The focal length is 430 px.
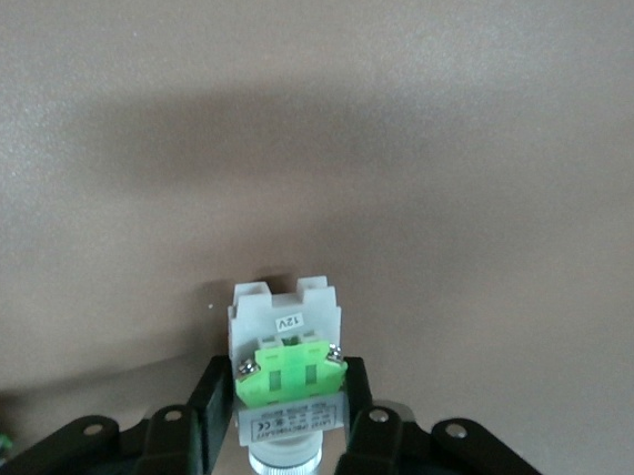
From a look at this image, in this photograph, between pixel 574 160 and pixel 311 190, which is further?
pixel 574 160

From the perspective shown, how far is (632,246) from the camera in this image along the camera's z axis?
0.217m

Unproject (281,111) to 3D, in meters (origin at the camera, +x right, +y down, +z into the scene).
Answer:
(-0.013, -0.045, 0.152)

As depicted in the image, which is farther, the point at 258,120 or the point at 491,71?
the point at 491,71

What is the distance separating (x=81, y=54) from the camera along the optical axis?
5.12 inches

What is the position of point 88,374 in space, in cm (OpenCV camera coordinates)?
(-8.1, 4.9, 15.2)

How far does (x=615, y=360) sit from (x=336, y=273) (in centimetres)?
17.3

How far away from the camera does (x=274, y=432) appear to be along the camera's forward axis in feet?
0.466

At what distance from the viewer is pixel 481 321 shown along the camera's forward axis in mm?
199

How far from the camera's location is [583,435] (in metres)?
0.237

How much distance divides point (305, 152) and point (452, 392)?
5.20 inches

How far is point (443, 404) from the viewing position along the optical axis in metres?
0.203

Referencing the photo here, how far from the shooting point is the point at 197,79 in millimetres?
141

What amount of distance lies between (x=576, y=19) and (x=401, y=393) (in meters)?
0.178

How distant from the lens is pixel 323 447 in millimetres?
187

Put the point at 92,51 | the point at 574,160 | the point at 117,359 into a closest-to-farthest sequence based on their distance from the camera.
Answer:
1. the point at 92,51
2. the point at 117,359
3. the point at 574,160

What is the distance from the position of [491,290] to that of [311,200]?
3.80 inches

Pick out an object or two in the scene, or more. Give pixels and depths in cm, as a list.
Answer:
- button [287, 379]: 13.8 cm
